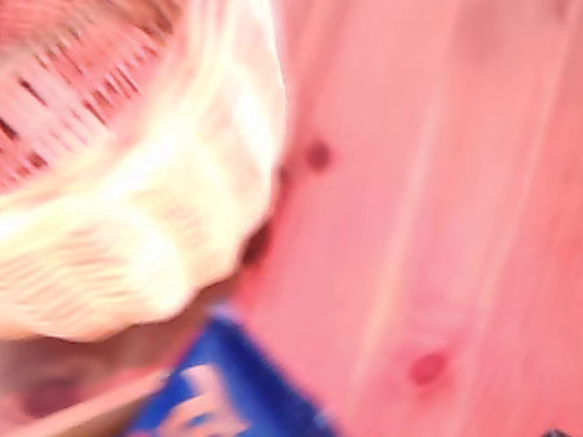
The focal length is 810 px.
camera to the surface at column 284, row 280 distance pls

around 33.1 centimetres

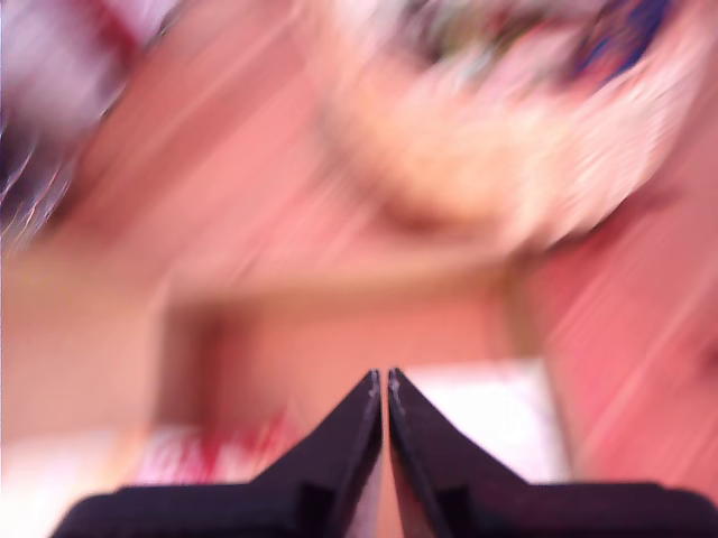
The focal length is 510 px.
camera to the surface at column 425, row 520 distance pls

around 8.4 centimetres

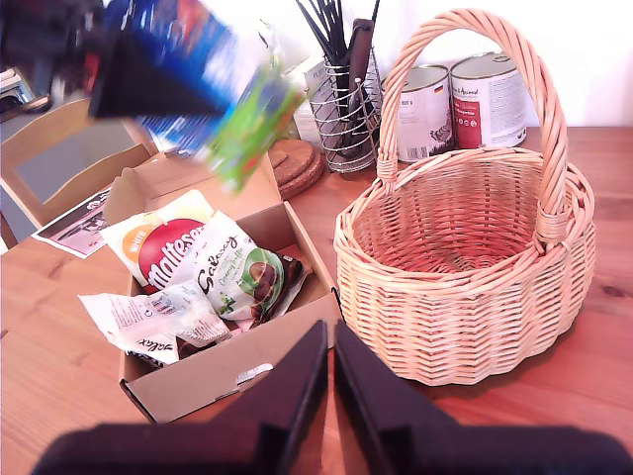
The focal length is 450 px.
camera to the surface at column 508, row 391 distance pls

around 35.2 centimetres

